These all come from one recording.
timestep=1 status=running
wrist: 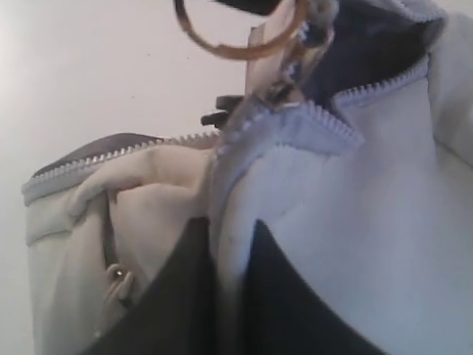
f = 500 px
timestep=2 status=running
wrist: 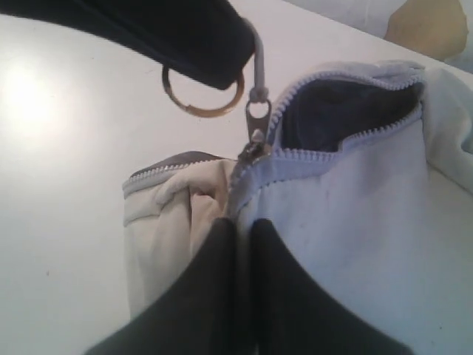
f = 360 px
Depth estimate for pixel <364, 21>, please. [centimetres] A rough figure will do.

59 cm

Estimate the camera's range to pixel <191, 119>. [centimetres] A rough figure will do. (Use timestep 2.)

42 cm

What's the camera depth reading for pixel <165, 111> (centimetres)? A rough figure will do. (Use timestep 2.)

43 cm

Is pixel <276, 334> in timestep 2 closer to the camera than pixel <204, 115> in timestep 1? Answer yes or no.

yes

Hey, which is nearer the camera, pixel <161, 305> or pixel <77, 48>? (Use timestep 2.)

pixel <161, 305>

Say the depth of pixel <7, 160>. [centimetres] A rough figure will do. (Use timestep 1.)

38 cm

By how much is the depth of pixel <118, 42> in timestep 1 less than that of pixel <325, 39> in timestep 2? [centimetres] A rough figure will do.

7 cm

